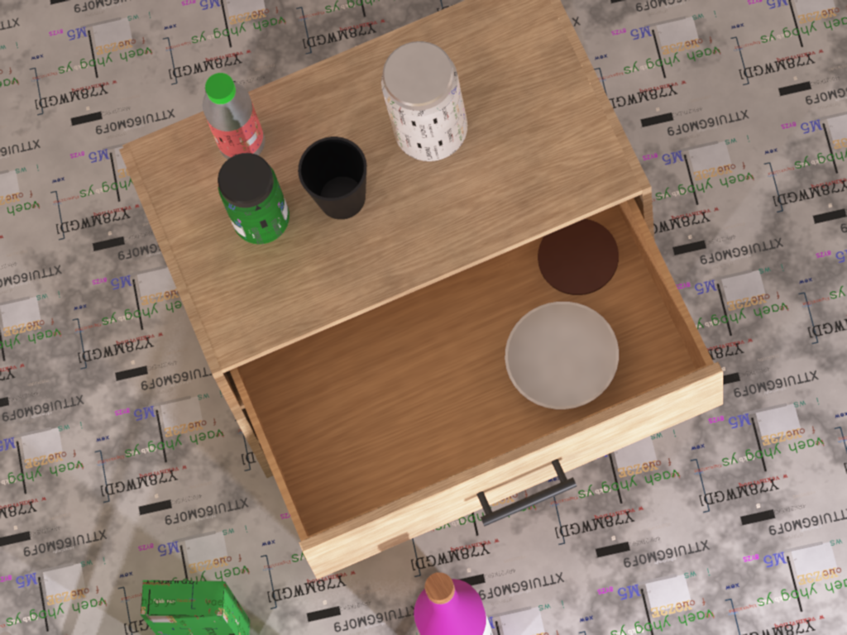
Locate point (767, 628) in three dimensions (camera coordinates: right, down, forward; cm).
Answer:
(38.9, 35.3, 327.6)

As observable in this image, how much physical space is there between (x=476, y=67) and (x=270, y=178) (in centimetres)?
29.0

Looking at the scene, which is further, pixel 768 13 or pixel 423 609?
pixel 768 13

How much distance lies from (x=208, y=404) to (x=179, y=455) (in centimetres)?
7.0

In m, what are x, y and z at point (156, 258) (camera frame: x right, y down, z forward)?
(-0.323, -0.072, 3.501)

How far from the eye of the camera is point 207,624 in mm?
3195

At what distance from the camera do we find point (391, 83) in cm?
296.3

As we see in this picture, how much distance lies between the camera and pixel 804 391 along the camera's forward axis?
3365mm

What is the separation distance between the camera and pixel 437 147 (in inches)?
120.10

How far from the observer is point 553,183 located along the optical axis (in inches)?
120.69

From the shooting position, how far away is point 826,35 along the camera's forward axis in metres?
3.514

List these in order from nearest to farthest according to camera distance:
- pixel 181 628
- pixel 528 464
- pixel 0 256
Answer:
pixel 528 464 → pixel 181 628 → pixel 0 256

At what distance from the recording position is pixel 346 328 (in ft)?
10.382

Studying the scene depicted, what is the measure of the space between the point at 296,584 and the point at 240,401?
0.977 ft

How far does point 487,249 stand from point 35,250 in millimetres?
717

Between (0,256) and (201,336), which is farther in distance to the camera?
(0,256)

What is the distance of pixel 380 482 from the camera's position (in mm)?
3102
